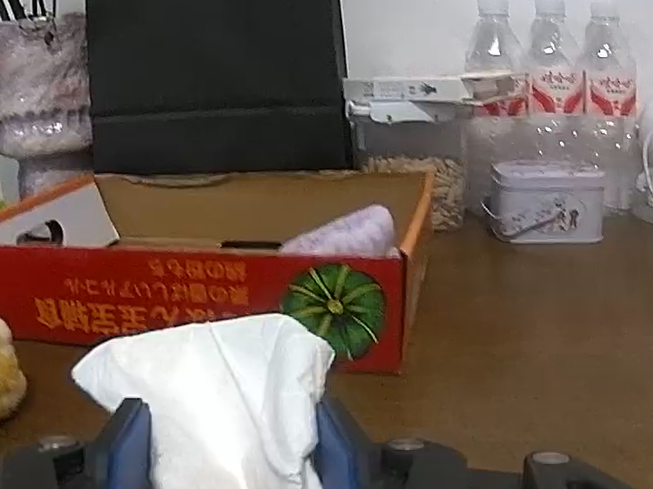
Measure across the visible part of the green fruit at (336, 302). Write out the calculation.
Actual size ≈ 5.3 cm
Edge pixels: (301, 275), (379, 334)
Size in the image = √((379 − 301)² + (334 − 275)²) = 98 px
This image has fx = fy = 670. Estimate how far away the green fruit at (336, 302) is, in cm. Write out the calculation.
Distance from the camera = focal length × actual size / size in the image = 670 × 5.3 / 98 = 36.2 cm
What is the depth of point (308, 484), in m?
0.123
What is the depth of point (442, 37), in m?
0.651
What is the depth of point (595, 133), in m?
0.591
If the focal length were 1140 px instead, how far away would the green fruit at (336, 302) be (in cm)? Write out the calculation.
Distance from the camera = focal length × actual size / size in the image = 1140 × 5.3 / 98 = 61.7 cm
